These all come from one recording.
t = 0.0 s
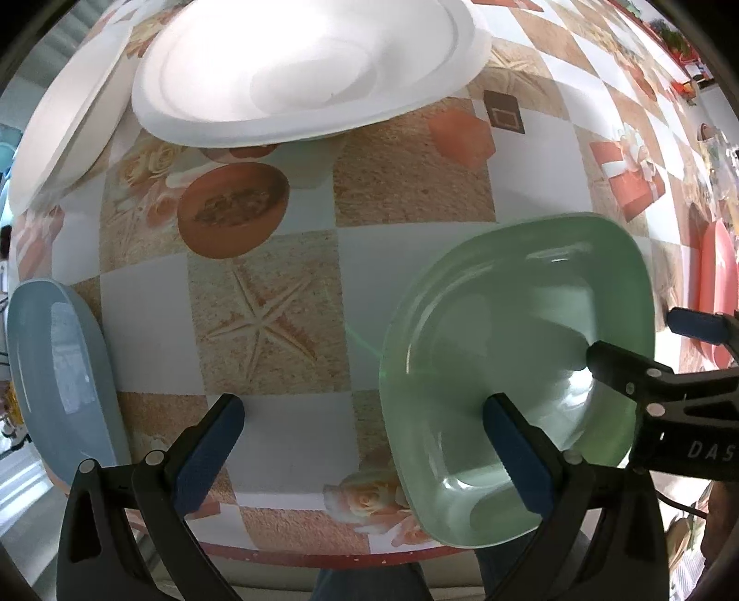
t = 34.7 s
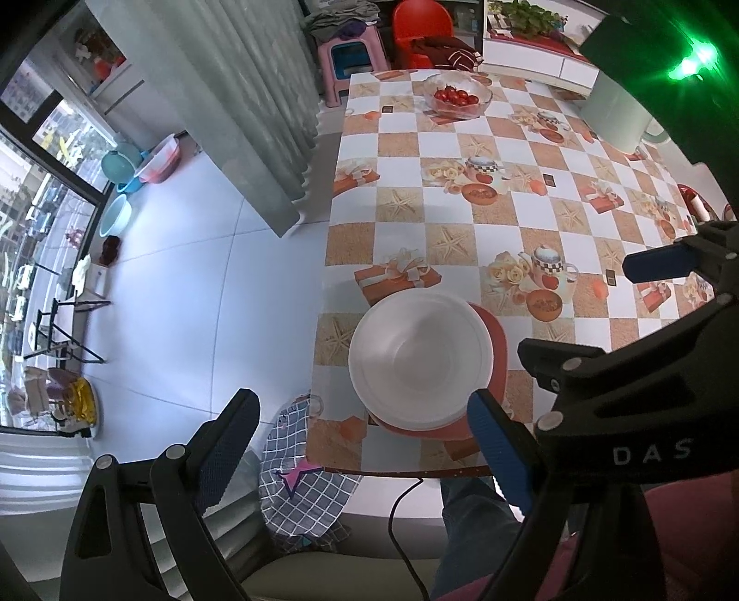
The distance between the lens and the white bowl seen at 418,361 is 30.0 centimetres.
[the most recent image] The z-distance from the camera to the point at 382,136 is 40.8 centimetres.
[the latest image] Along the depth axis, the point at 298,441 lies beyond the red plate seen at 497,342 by 51.7 centimetres.
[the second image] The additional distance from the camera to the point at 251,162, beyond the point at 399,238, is 41.8 centimetres.
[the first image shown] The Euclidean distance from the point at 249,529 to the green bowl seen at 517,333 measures 17.0 centimetres.
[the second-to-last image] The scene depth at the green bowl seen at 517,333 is 11.1 centimetres.
